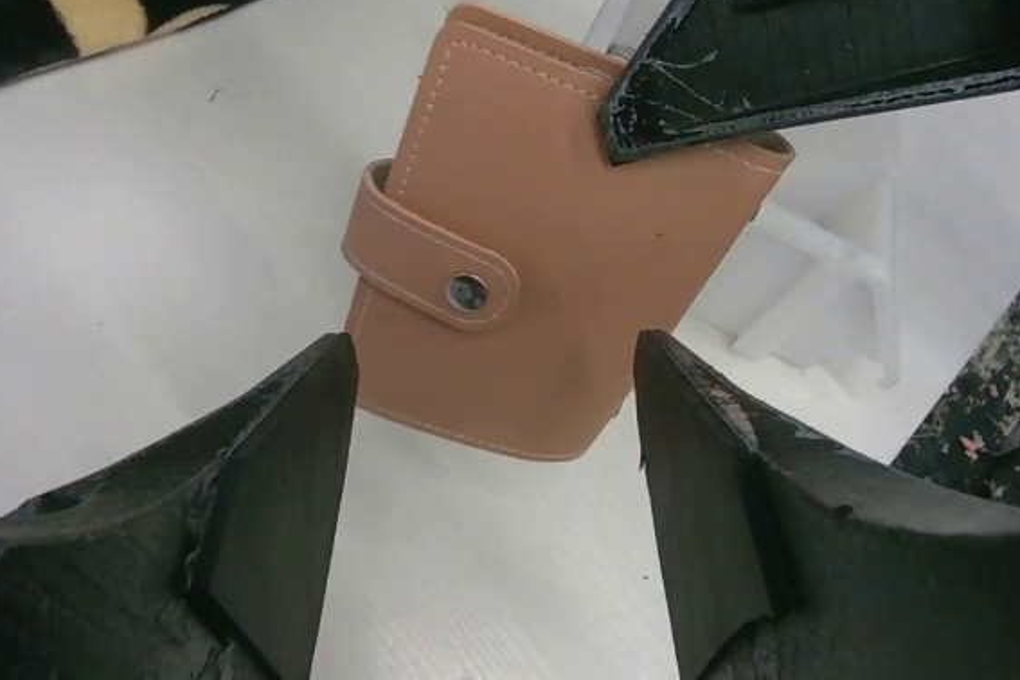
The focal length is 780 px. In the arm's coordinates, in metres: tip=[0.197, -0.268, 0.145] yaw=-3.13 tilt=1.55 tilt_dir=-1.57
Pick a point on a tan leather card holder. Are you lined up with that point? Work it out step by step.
Tan leather card holder: pixel (533, 252)
Going straight down, the gripper lands at: (383, 556)
Error right in the picture: about 0.010 m
Error up in the picture: about 0.029 m
Picture right, in the arm's axes = (cos(yaw), sin(yaw)) = (cos(-3.13), sin(-3.13)) = (-1.000, -0.012)
Picture up, in the arm's axes = (-sin(yaw), cos(yaw)) = (0.012, -1.000)
Move = error right * picture right + error up * picture up = 0.010 * (-1.000, -0.012) + 0.029 * (0.012, -1.000) = (-0.010, -0.029) m
Target = tip + move = (0.197, -0.268) + (-0.010, -0.029) = (0.187, -0.297) m
Distance to move = sqrt((-0.010)^2 + (-0.029)^2) = 0.031 m
Lined up (within 0.02 m)? 0.031 >= 0.02, so no
